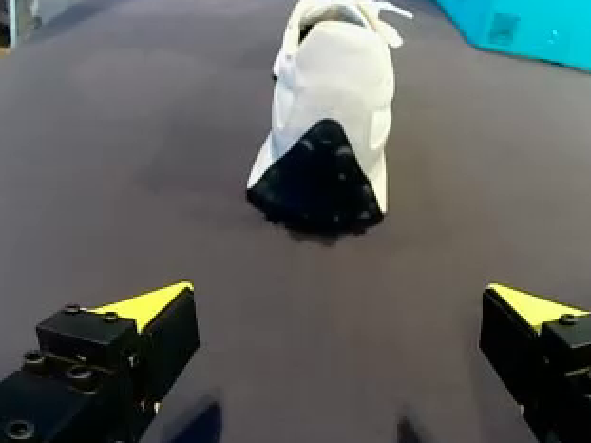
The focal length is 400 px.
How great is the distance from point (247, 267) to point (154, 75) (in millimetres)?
250

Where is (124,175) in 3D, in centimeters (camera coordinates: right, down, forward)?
(-12.5, -2.9, 27.3)

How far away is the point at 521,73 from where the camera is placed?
17.65 inches

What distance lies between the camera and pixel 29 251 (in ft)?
0.72

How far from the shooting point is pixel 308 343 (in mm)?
202

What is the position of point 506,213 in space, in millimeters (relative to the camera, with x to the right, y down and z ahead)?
(157, -1, 271)

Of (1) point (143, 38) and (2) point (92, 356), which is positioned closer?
(2) point (92, 356)

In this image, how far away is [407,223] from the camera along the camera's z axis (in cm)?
26.1

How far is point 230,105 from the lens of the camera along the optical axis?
0.34 m

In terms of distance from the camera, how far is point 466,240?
0.25 m

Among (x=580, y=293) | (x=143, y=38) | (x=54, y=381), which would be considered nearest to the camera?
(x=54, y=381)

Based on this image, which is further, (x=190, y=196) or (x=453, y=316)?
(x=190, y=196)

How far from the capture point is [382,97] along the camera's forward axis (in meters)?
0.20

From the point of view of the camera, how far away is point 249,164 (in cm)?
29.1

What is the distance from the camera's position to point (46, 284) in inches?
8.13

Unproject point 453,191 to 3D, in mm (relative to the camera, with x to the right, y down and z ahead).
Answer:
(118, -21, 285)

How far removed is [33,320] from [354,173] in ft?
0.68

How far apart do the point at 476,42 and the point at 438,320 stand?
44.8 cm

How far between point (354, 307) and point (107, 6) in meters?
0.58

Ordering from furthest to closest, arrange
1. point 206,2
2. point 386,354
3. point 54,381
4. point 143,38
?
point 206,2, point 143,38, point 386,354, point 54,381

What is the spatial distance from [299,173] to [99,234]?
0.13 metres

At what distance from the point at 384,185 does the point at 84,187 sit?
0.710ft

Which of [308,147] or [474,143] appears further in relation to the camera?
[474,143]
